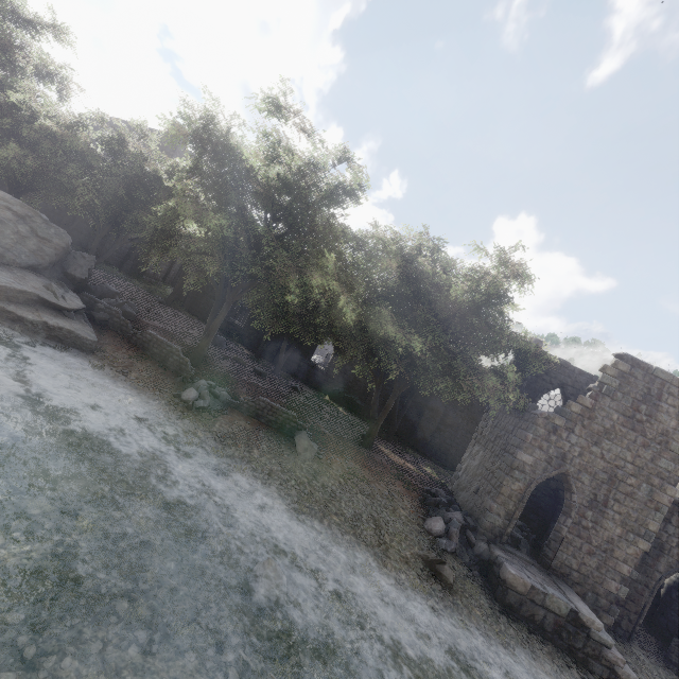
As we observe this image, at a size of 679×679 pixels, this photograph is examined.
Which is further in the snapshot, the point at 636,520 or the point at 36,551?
the point at 636,520

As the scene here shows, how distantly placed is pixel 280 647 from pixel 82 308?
13427 mm

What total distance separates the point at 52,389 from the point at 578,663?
1934 centimetres

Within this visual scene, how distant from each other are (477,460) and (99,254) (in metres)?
33.9

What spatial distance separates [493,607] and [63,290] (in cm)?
2010

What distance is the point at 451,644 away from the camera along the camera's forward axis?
30.7ft

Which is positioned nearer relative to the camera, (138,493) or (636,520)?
(138,493)

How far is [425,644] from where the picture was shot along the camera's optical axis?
8.94 m

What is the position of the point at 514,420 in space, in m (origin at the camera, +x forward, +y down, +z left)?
(16.52, 3.95, -8.49)

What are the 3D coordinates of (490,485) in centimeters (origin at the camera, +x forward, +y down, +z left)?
(1555, 668, -692)

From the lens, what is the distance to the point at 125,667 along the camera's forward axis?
213 inches

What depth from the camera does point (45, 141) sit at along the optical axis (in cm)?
1491

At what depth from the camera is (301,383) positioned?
90.0 feet

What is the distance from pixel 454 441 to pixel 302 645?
23537 mm

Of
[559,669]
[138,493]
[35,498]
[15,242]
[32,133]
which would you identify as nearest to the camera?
[35,498]

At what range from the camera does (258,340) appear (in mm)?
29969

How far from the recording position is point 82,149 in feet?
51.9

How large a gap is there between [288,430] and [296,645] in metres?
8.02

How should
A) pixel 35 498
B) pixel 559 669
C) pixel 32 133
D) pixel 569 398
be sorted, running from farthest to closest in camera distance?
pixel 569 398 > pixel 32 133 > pixel 559 669 > pixel 35 498

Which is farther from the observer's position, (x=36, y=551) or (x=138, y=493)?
(x=138, y=493)

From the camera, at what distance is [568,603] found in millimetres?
11883

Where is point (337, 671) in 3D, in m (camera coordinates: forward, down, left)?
(7.14, 6.97, 0.03)

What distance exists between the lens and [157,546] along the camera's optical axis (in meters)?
7.54
